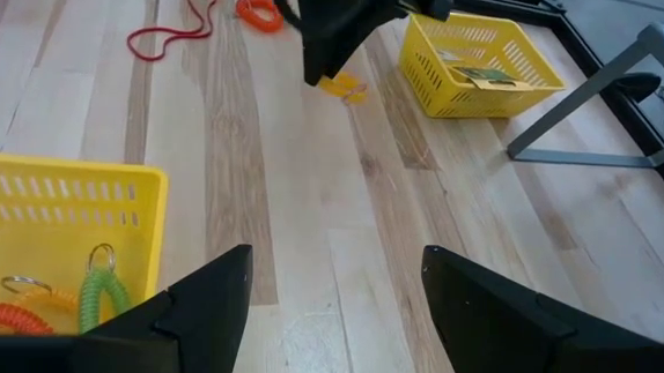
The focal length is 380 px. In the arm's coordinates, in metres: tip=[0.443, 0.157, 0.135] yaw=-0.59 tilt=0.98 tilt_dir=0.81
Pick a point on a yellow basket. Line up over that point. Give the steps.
Yellow basket: at (482, 39)
Spot straight below the gripper: (260, 358)
Error right in the picture ≈ 0.235 m
Error up in the picture ≈ 0.355 m
Picture right, in the arm's axes = (cos(yaw), sin(yaw)) = (cos(-0.59), sin(-0.59)) = (0.831, -0.556)
Picture up, in the arm's axes = (-sin(yaw), cos(yaw)) = (0.556, 0.831)
Move = error right * picture right + error up * picture up = 0.235 * (0.831, -0.556) + 0.355 * (0.556, 0.831) = (0.393, 0.164) m
Target = tip + move = (0.443, 0.157) + (0.393, 0.164) = (0.836, 0.321) m
Distance to move = sqrt(0.393^2 + 0.164^2) = 0.426 m
Lined up to begin with (within 0.02 m)? 0.426 >= 0.02, so no
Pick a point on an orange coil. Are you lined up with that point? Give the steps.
Orange coil: at (5, 314)
Spot straight below the gripper: (260, 358)
Error right in the picture ≈ -0.128 m
Error up in the picture ≈ 0.006 m
Picture right, in the arm's axes = (cos(yaw), sin(yaw)) = (cos(-0.59), sin(-0.59)) = (0.831, -0.556)
Picture up, in the arm's axes = (-sin(yaw), cos(yaw)) = (0.556, 0.831)
Move = error right * picture right + error up * picture up = -0.128 * (0.831, -0.556) + 0.006 * (0.556, 0.831) = (-0.103, 0.076) m
Target = tip + move = (0.443, 0.157) + (-0.103, 0.076) = (0.340, 0.233) m
Distance to move = sqrt((-0.103)^2 + 0.076^2) = 0.128 m
Lined up (within 0.02 m)? 0.128 >= 0.02, so no
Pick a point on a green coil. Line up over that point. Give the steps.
Green coil: at (102, 281)
Spot straight below the gripper: (260, 358)
Error right in the picture ≈ -0.094 m
Error up in the picture ≈ 0.030 m
Picture right, in the arm's axes = (cos(yaw), sin(yaw)) = (cos(-0.59), sin(-0.59)) = (0.831, -0.556)
Picture up, in the arm's axes = (-sin(yaw), cos(yaw)) = (0.556, 0.831)
Move = error right * picture right + error up * picture up = -0.094 * (0.831, -0.556) + 0.030 * (0.556, 0.831) = (-0.061, 0.077) m
Target = tip + move = (0.443, 0.157) + (-0.061, 0.077) = (0.382, 0.234) m
Distance to move = sqrt((-0.061)^2 + 0.077^2) = 0.098 m
Lined up to begin with (within 0.02 m)? 0.098 >= 0.02, so no
